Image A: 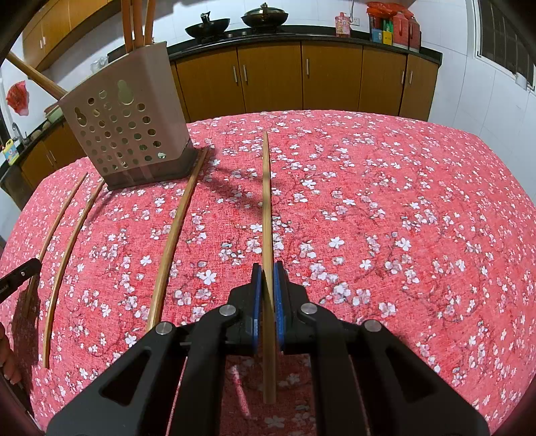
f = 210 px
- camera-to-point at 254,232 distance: 15.3 cm
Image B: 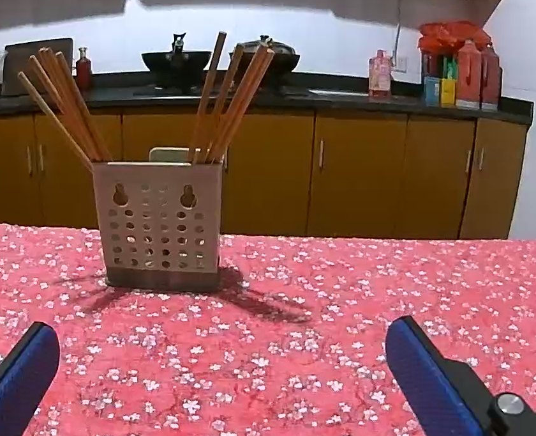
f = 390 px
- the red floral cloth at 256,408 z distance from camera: 27.0 cm
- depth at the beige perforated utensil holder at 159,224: 39.1 cm
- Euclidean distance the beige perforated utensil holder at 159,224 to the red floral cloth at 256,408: 20.9 cm
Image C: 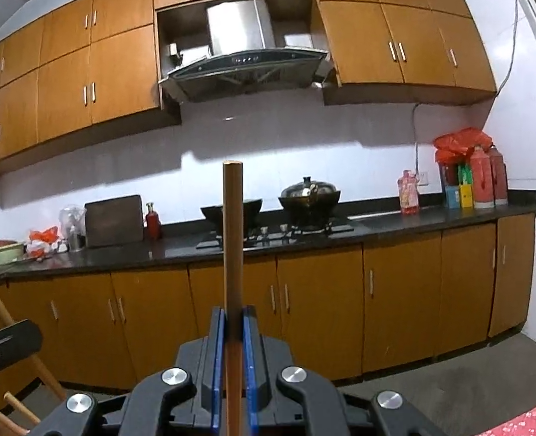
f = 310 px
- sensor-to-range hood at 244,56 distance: 133.9 cm
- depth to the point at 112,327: 129.9 cm
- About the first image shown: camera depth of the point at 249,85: 107.8 cm
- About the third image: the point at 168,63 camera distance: 160.0 cm
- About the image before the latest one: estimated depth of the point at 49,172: 143.9 cm
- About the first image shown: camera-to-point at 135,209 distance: 18.2 cm
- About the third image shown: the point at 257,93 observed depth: 179.6 cm
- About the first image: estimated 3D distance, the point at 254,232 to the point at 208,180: 8.3 cm
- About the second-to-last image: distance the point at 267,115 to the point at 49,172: 92.6 cm
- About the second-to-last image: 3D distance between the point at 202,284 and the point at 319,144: 122.7 cm
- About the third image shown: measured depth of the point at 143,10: 137.4 cm
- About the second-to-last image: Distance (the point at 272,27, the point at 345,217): 104.6 cm
